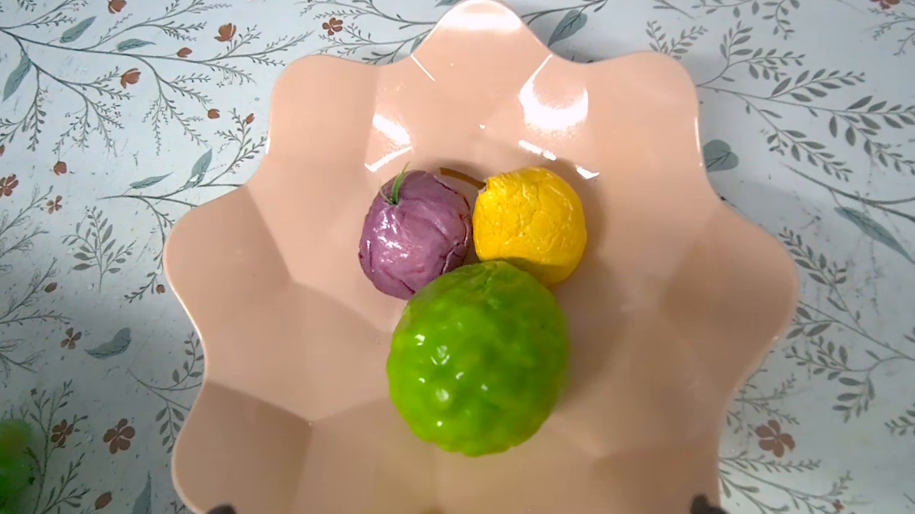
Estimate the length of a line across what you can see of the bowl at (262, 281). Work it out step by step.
Physical size ≈ 23.9 cm
Opposite edges: (176, 223), (721, 438)
Size in pixels = √((721 − 176)² + (438 − 223)²) = 586 px
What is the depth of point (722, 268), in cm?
19.6
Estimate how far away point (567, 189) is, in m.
0.218
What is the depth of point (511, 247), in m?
0.215
